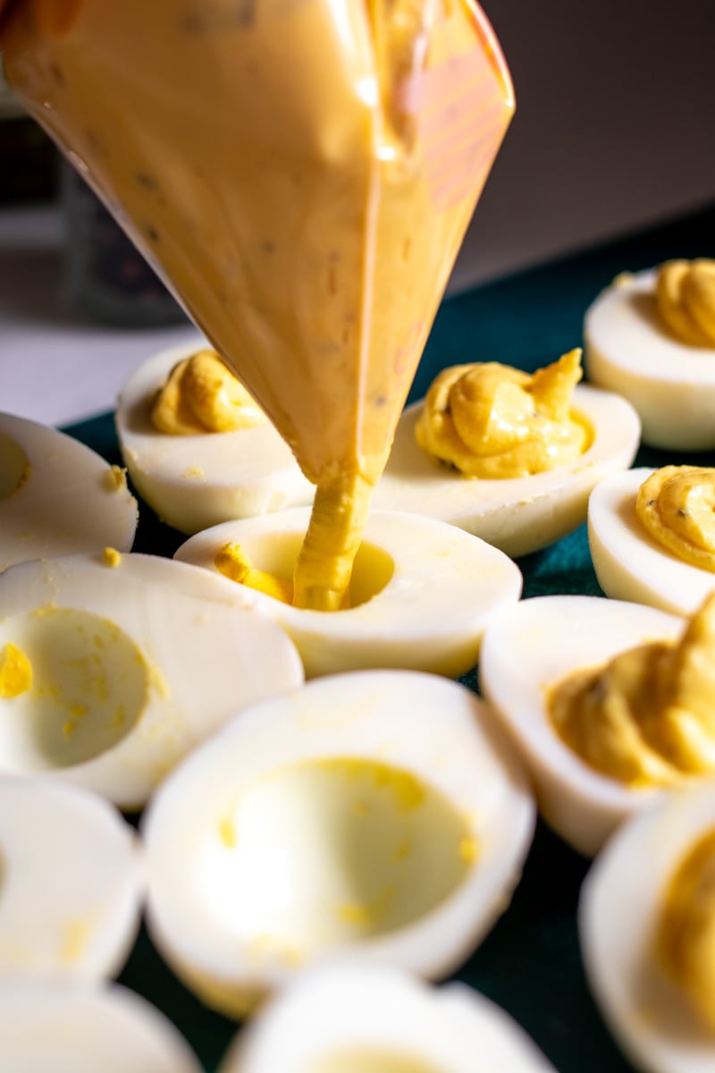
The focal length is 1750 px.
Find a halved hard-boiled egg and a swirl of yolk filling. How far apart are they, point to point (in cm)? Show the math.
Halved hard-boiled egg: pixel (336, 835), depth ≈ 23.1 cm
Swirl of yolk filling: pixel (503, 419), depth ≈ 28.3 cm
Gap across the image ≈ 6.4 cm
Depth gap = 28.3 - 23.1 = 5.2 cm
Total distance = √(gap across the image² + depth gap²) = √(6.4² + 5.2²) = 8.2 cm
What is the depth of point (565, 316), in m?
0.368
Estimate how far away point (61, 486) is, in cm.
28.3
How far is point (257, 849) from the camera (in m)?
0.226
